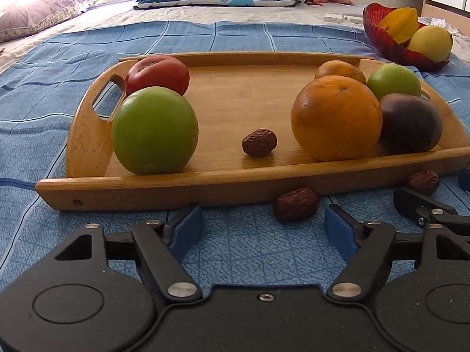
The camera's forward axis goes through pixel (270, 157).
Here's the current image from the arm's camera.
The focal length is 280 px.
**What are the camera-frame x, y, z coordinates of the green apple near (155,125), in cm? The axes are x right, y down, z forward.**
(-6.5, -0.9, 15.6)

